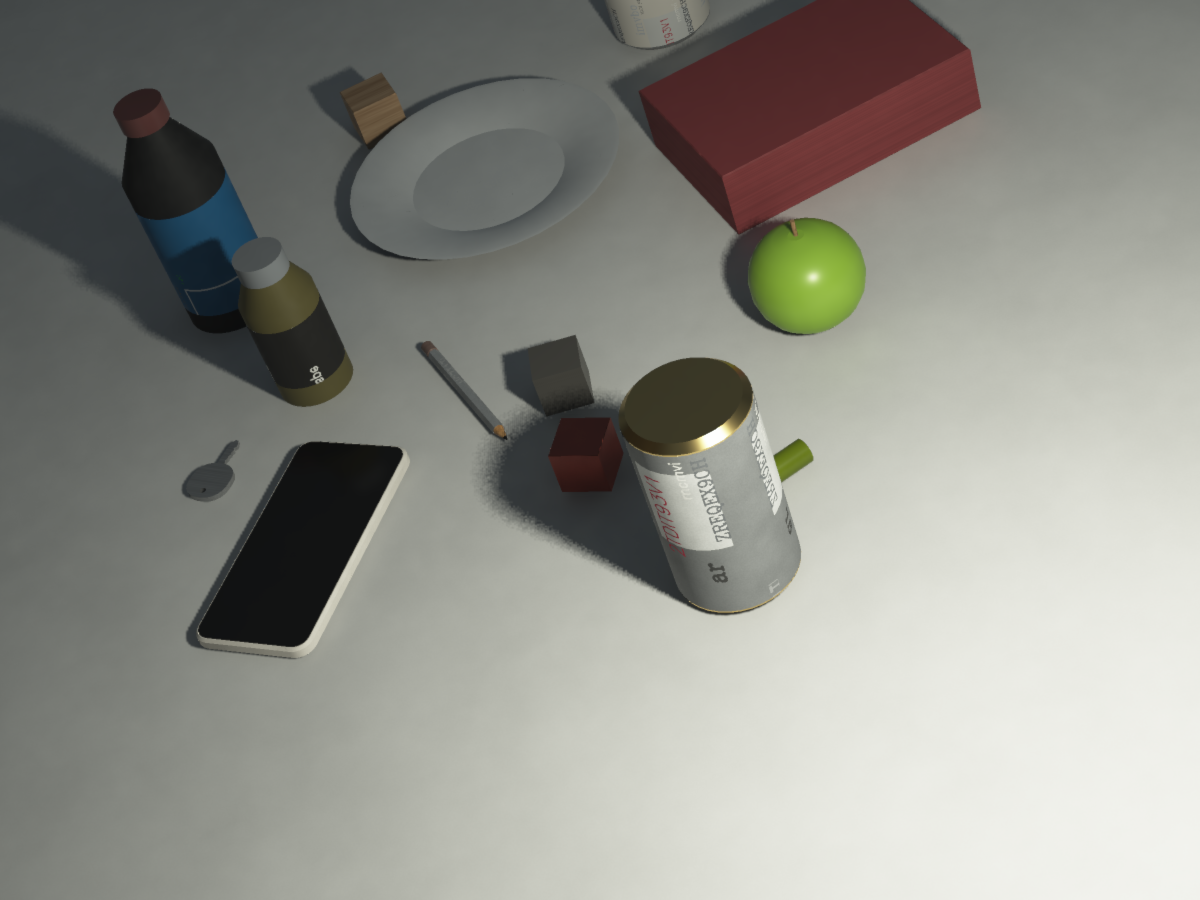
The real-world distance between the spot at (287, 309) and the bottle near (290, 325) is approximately 0.01 m.
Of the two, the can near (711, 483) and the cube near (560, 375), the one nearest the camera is the can.
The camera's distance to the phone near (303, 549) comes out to 1.27 m.
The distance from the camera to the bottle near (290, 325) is 1.32 m.
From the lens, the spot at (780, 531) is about 1.14 m away.
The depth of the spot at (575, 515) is 1.24 m.
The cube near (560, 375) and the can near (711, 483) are 0.21 m apart.
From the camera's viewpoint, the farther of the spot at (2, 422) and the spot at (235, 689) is the spot at (2, 422).
